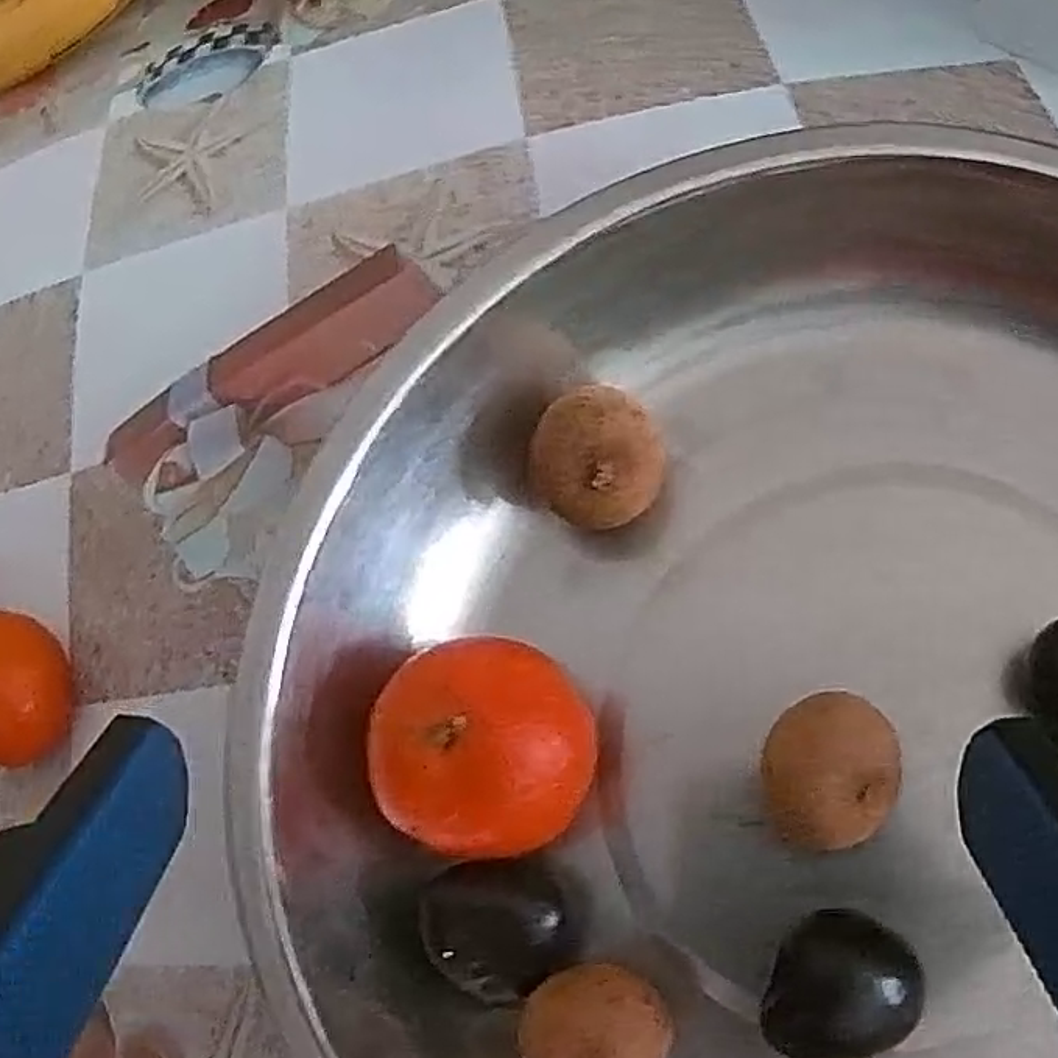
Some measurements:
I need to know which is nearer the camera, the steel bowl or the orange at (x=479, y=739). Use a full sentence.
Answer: The steel bowl and the orange at (x=479, y=739) differ in depth, and the closer of them is the orange.
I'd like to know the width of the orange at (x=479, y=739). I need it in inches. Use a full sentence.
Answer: The estimated width of the orange at (x=479, y=739) is 1.5 inches.
